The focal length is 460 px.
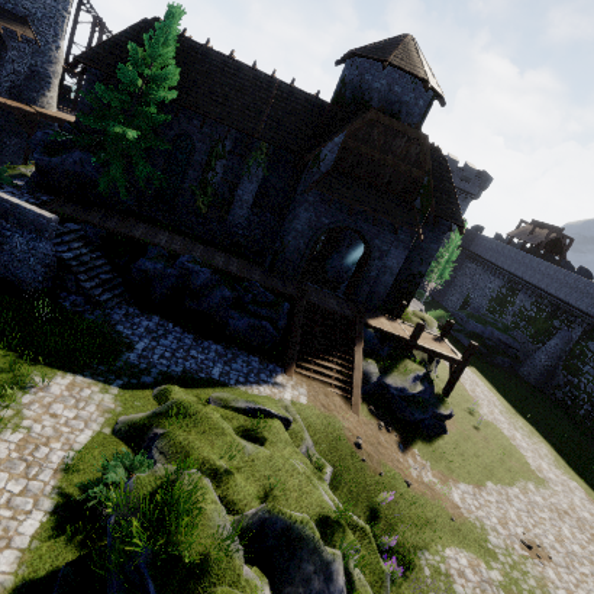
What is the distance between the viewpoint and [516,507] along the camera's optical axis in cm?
2036

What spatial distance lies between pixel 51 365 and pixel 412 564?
1246 centimetres

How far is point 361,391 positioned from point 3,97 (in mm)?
33100

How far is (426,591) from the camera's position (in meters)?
13.7

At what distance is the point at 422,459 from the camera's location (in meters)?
20.5

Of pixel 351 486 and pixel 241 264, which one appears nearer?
pixel 351 486

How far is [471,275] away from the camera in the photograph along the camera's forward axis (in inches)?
2411

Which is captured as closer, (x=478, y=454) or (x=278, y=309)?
(x=278, y=309)

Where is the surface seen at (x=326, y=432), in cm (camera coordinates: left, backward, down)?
(-104, -1661, 488)

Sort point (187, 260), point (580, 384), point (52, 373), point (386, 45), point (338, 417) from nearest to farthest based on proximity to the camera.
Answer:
point (52, 373)
point (338, 417)
point (187, 260)
point (386, 45)
point (580, 384)

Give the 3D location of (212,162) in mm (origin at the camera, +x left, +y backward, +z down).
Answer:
(4540, -24650, -7100)

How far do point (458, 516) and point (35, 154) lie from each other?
77.1 feet

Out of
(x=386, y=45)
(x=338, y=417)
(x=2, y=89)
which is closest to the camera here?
(x=338, y=417)

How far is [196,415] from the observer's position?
38.9ft

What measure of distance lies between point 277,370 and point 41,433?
974 cm

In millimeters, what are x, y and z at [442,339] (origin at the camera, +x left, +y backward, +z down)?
(-8072, -26014, 2406)

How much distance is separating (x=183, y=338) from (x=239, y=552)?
36.2ft

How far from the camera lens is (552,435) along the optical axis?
31.2 m

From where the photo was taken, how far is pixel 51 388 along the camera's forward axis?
468 inches

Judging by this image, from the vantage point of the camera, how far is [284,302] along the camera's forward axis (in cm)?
2066

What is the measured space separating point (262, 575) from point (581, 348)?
133 ft

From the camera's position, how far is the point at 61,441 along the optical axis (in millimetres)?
10210

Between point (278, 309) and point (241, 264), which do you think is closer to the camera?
point (278, 309)
